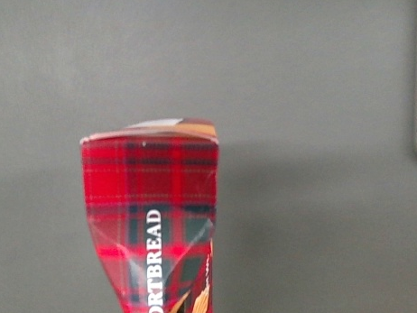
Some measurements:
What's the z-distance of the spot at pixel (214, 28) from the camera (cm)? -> 36.0 centimetres
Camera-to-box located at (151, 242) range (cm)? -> 10.8 centimetres
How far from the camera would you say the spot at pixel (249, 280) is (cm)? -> 40.6 centimetres
